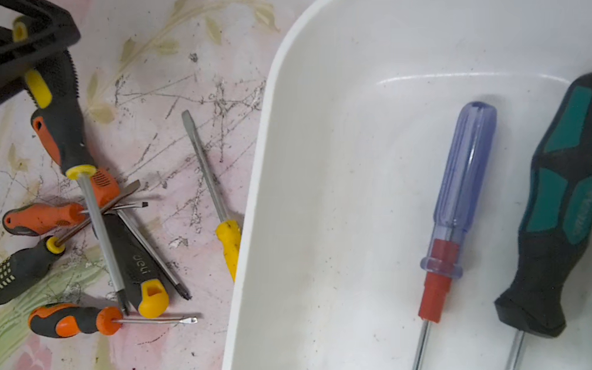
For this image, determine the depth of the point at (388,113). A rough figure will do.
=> about 235mm
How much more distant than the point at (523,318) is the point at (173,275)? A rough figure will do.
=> about 123mm
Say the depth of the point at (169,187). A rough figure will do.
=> about 303mm
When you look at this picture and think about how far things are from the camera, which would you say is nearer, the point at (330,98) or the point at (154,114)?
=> the point at (330,98)
